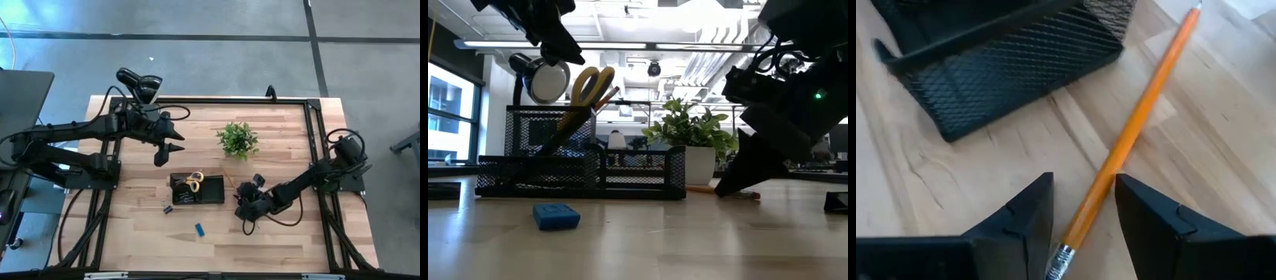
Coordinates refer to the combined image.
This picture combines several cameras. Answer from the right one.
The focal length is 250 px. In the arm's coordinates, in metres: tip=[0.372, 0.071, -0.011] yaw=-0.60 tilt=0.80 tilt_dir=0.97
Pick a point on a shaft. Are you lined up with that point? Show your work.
Shaft: at (1102, 190)
Going straight down, the gripper lands at: (1087, 184)
Error right in the picture ≈ 0.006 m
Error up in the picture ≈ -0.003 m
Picture right, in the arm's axes = (cos(yaw), sin(yaw)) = (cos(-0.60), sin(-0.60)) = (0.825, -0.565)
Picture up, in the arm's axes = (-sin(yaw), cos(yaw)) = (0.565, 0.825)
Move = error right × picture right + error up × picture up = 0.006 × (0.825, -0.565) + (-0.003) × (0.565, 0.825) = (0.003, -0.006) m
New position = tip + move = (0.372, 0.071) + (0.003, -0.006) = (0.375, 0.065) m
Length of the move = √(0.003² + (-0.006)²) = 0.007 m
Lined up (within 0.02 m)? 0.007 < 0.02, so yes
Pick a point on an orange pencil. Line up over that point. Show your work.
Orange pencil: at (1137, 125)
Going straight down, the gripper lands at: (1087, 184)
Error right in the picture ≈ 0.025 m
Error up in the picture ≈ 0.029 m
Picture right, in the arm's axes = (cos(yaw), sin(yaw)) = (cos(-0.60), sin(-0.60)) = (0.825, -0.565)
Picture up, in the arm's axes = (-sin(yaw), cos(yaw)) = (0.565, 0.825)
Move = error right × picture right + error up × picture up = 0.025 × (0.825, -0.565) + 0.029 × (0.565, 0.825) = (0.037, 0.010) m
New position = tip + move = (0.372, 0.071) + (0.037, 0.010) = (0.409, 0.081) m
Length of the move = √(0.037² + 0.010²) = 0.038 m
Lined up already (within 0.02 m)? 0.038 ≥ 0.02, so no
